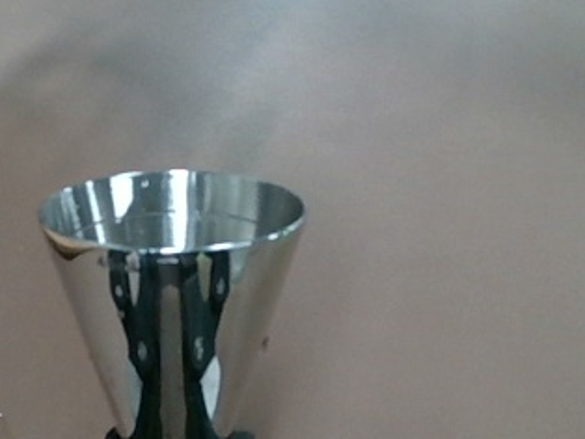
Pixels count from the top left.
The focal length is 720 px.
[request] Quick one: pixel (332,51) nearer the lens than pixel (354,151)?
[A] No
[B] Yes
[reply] [A] No
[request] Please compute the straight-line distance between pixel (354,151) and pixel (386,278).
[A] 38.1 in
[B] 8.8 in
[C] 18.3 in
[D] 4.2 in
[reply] [D] 4.2 in
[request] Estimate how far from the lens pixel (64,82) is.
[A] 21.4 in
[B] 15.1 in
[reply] [B] 15.1 in
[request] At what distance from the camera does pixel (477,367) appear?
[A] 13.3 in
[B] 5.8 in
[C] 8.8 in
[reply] [A] 13.3 in
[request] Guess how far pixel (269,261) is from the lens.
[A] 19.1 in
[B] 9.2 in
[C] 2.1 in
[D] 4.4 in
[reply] [D] 4.4 in
